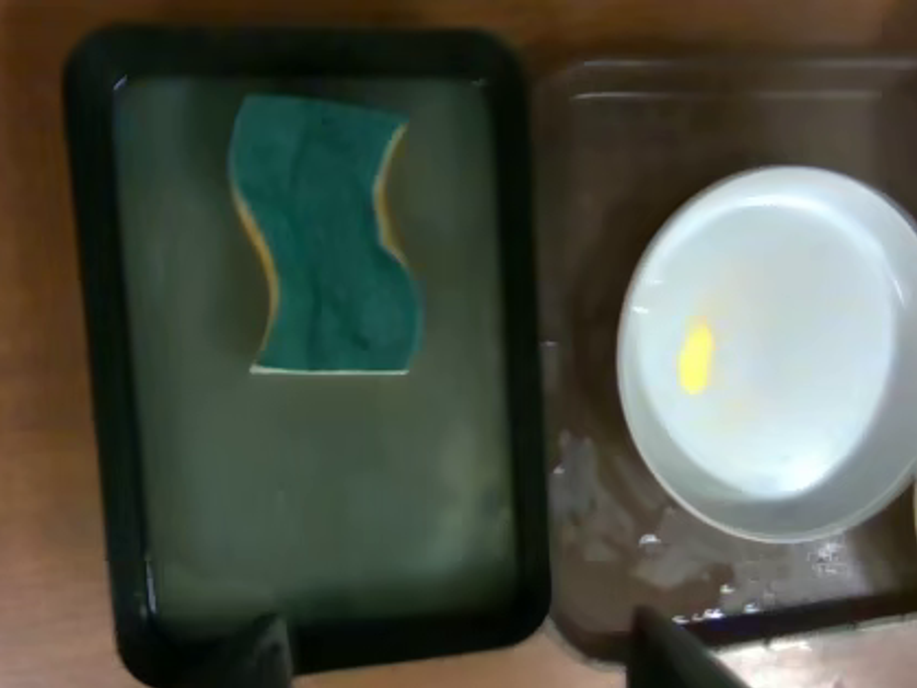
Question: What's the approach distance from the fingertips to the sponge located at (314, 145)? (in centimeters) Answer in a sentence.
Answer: Looking down the gripper's axis, the fingertips are behind the sponge located at (314, 145) by 24.4 cm.

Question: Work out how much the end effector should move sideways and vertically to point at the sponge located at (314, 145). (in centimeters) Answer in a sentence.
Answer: Before approaching the sponge located at (314, 145), the arm must first move 6.3 cm to the left and 3.5 cm up.

